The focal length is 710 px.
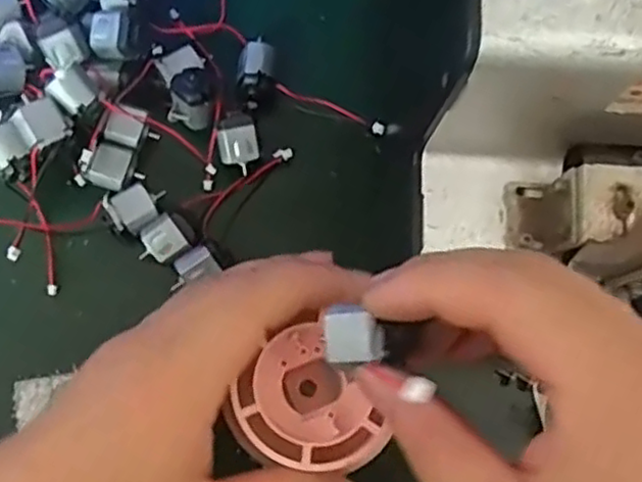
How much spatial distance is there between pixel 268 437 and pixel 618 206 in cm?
12.9

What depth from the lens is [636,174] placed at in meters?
0.23

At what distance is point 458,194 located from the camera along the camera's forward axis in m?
0.25

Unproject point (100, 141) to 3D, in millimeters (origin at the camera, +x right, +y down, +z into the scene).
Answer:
(-97, -44, 307)

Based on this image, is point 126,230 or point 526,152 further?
point 126,230

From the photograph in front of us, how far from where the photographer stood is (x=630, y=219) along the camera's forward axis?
0.23 meters

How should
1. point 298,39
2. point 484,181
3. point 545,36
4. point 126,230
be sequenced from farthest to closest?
point 298,39 → point 126,230 → point 484,181 → point 545,36

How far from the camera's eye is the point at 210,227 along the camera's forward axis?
0.31 metres

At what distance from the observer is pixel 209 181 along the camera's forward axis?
321 mm

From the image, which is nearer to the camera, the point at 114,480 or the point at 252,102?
the point at 114,480

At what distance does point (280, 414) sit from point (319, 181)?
133 millimetres

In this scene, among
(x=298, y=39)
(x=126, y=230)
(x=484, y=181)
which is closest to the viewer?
(x=484, y=181)

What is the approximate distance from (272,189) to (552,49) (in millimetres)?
159

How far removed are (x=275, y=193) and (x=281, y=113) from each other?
0.127 ft

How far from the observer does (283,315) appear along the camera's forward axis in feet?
0.68

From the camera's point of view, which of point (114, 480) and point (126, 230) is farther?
point (126, 230)

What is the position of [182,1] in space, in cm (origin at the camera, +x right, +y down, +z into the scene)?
(-6.7, -11.4, 34.1)

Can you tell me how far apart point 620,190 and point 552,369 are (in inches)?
3.94

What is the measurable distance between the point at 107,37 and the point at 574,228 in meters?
0.20

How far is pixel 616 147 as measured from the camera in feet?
0.83

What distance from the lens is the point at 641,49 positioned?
0.631 ft

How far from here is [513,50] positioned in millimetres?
191

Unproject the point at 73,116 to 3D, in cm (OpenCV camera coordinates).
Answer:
(-10.4, -5.2, 29.4)
